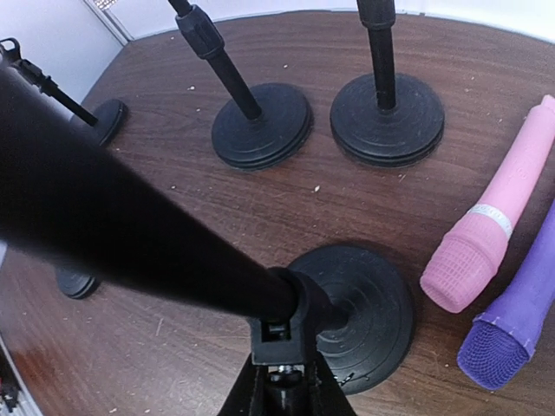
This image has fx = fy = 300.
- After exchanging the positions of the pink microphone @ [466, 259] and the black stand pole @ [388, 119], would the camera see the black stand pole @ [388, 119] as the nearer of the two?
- yes
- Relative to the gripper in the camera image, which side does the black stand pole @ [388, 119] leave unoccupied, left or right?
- left
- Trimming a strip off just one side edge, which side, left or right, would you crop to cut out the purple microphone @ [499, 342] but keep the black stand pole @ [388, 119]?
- right
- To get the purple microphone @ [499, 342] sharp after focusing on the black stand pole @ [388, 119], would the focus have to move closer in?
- yes
